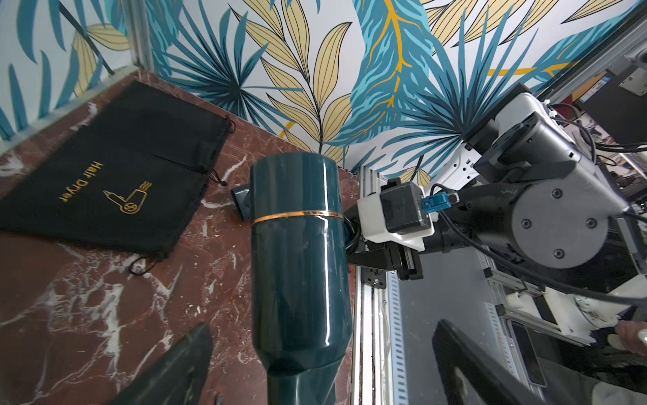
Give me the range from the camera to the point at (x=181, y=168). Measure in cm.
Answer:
approx. 49.7 cm
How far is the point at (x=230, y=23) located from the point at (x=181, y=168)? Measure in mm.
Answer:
approx. 369 mm
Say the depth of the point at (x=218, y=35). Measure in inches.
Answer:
approx. 23.3 in
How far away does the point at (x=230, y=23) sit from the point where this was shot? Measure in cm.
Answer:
approx. 57.1 cm
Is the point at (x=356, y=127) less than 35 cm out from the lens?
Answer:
nope
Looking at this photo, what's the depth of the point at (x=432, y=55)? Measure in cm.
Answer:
approx. 56.2 cm
